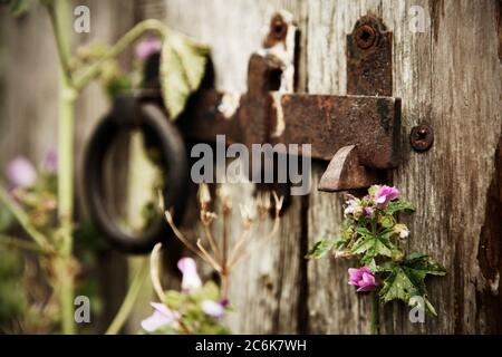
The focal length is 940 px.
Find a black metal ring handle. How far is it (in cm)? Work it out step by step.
Position in the image: (169, 162)
Opposite edges: (134, 252), (138, 98)
Size in pixels = √((138 - 134)² + (252 - 98)²) = 154 px
Physical size ≈ 9.6 cm
Depth = focal length × physical size / size in pixels = 940 × 9.6 / 154 = 58.6 cm
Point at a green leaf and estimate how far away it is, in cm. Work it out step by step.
Position in the image: (181, 70)
Opposite edges: (174, 119), (185, 36)
Size in pixels = √((185 - 174)² + (119 - 36)²) = 84 px
Physical size ≈ 5.0 cm
Depth = focal length × physical size / size in pixels = 940 × 5.0 / 84 = 56.0 cm
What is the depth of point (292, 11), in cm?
52.9
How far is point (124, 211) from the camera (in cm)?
68.5
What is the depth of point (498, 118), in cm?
44.2
